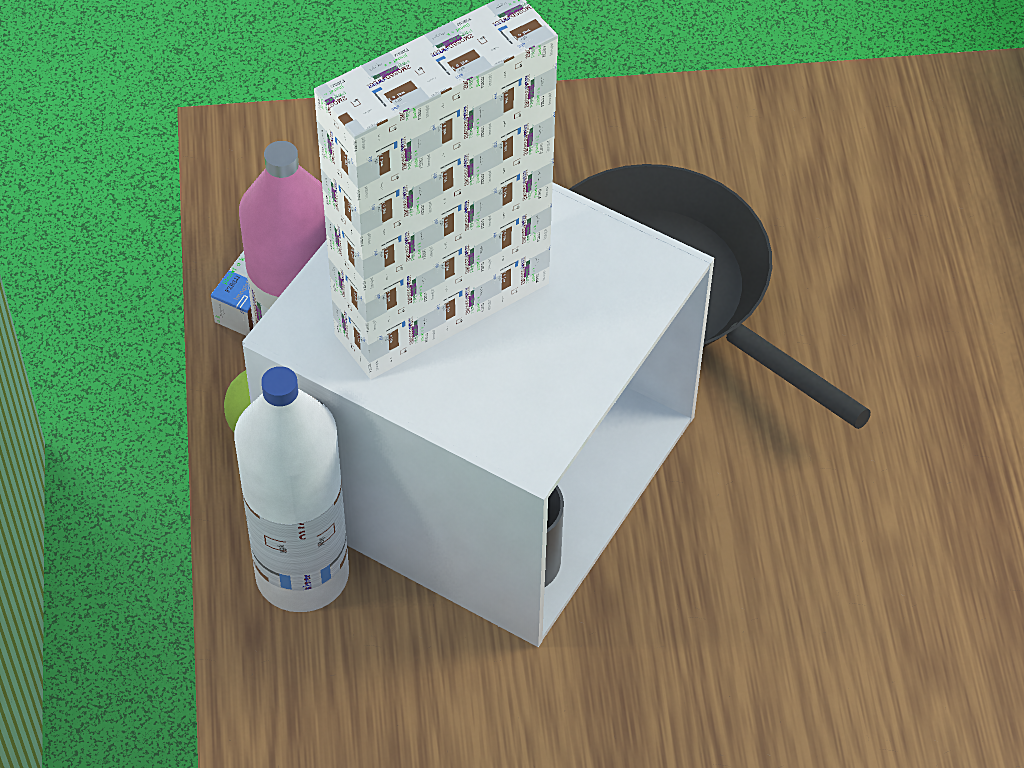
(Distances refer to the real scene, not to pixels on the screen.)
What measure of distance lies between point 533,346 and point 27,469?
3.354 ft

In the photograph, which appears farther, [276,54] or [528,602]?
[276,54]

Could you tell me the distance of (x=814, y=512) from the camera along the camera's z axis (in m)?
2.32

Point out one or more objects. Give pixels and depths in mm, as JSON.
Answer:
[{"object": "bottle", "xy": [292, 495], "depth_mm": 2088}]

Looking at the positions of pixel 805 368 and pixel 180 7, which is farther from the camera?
pixel 180 7

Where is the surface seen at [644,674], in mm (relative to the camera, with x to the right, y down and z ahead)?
(121, 266, 2219)

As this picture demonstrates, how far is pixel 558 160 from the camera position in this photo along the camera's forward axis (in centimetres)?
257.0

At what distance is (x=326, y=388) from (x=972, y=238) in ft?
2.56

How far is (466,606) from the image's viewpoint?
2253 millimetres

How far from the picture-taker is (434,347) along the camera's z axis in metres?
2.12

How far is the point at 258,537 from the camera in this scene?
216.7cm

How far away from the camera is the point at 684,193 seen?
2515 millimetres

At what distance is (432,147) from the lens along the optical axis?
190.3cm

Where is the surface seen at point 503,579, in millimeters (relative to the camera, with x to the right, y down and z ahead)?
(-8, 175, 2172)

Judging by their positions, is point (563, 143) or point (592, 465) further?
point (563, 143)

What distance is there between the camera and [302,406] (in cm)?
204.6

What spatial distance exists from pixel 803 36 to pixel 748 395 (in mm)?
1266

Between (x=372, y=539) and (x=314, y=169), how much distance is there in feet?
1.59
